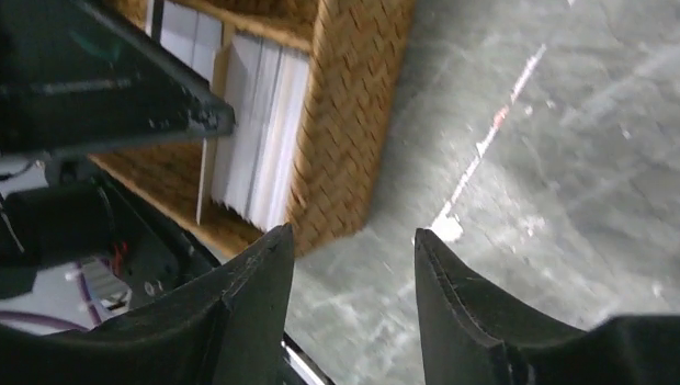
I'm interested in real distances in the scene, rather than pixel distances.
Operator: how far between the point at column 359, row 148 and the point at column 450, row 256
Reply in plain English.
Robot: The actual distance between the point at column 359, row 148 and the point at column 450, row 256 is close to 101 millimeters.
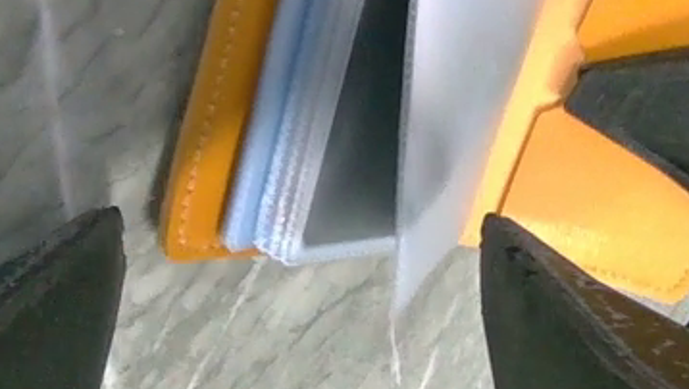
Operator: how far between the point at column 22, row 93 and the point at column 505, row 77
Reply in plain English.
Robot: The actual distance between the point at column 22, row 93 and the point at column 505, row 77 is close to 105 millimeters.
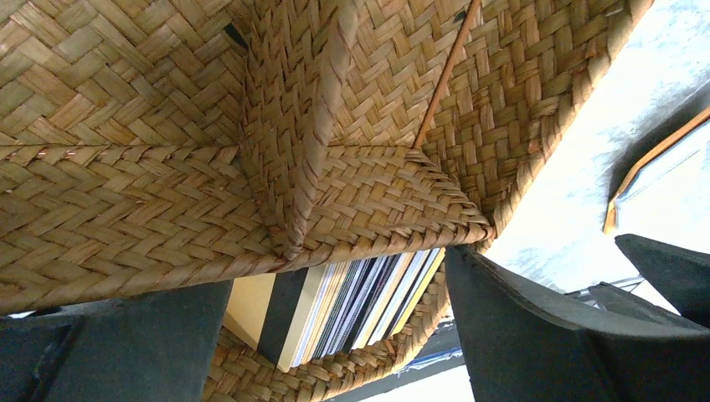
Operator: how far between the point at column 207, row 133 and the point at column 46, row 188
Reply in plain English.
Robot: The actual distance between the point at column 207, row 133 and the point at column 46, row 188 is close to 48 millimeters.
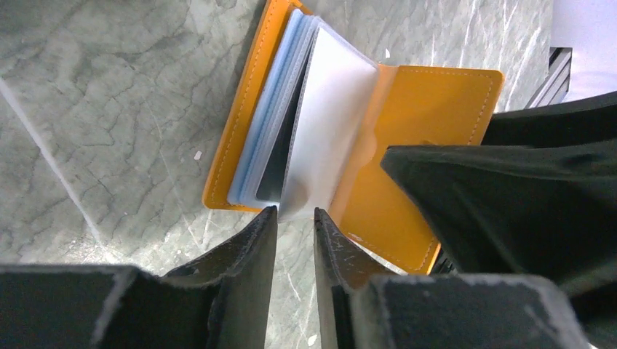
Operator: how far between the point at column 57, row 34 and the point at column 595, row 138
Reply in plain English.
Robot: The actual distance between the point at column 57, row 34 and the point at column 595, row 138 is close to 195 millimeters.
